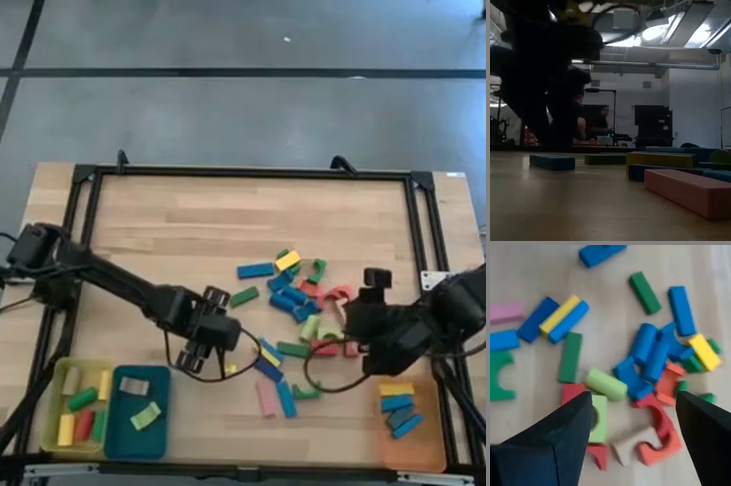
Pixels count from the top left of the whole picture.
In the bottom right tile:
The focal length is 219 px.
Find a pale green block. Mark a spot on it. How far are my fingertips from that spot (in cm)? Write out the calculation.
Where the fingertips would meet: at (636, 402), depth ≈ 10.9 cm
Pale green block: at (605, 384), depth ≈ 30.6 cm
Ahead = object depth − fingertip depth = 30.6 − 10.9 = 19.7 cm
Right of the fingertips ≈ -2.4 cm
Down from the fingertips ≈ 0.8 cm
Total distance = √(ahead² + right² + down²) = √(19.7² + (-2.4)² + 0.8²) = 19.9 cm
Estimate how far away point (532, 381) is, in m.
0.308
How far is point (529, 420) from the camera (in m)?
0.297
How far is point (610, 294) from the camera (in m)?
0.368
